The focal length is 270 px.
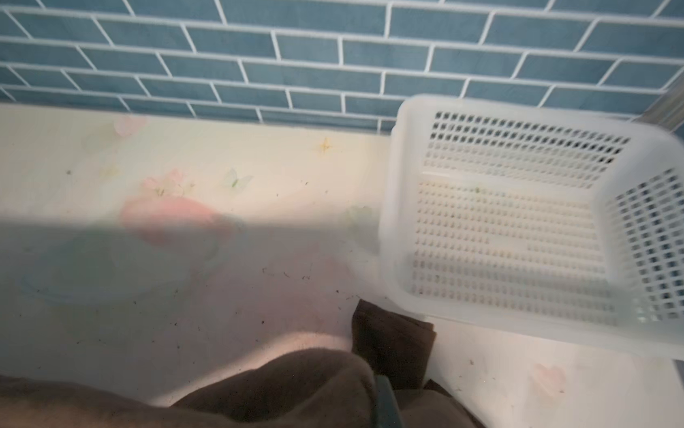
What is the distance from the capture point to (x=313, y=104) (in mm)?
484

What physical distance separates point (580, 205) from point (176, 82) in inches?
26.19

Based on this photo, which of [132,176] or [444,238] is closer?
[444,238]

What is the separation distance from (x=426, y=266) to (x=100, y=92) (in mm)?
617

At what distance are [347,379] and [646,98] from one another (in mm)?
582

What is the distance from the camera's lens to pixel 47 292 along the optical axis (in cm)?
36.7

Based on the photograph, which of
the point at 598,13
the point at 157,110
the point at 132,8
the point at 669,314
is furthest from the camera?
the point at 157,110

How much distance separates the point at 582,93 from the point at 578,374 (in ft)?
1.212

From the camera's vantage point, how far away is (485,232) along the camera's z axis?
0.375 meters

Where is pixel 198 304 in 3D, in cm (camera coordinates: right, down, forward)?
(-17.5, 10.6, 34.8)

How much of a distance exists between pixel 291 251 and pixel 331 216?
0.074 m

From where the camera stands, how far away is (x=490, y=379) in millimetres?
285

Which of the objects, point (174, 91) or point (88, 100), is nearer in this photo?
point (174, 91)

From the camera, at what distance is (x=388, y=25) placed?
36.6 centimetres

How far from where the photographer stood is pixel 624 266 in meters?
0.324

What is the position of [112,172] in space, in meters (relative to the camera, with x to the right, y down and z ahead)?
(-0.351, -0.058, 0.459)

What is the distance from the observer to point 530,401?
0.272m

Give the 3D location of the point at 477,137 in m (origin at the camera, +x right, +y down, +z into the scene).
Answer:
(0.191, -0.099, 0.374)

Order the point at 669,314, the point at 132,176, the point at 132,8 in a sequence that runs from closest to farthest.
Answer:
the point at 669,314, the point at 132,8, the point at 132,176

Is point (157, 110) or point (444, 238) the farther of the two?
point (157, 110)

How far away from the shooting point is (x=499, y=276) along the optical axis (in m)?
0.342

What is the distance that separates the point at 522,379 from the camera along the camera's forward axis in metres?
0.283

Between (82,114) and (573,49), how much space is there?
77.0cm
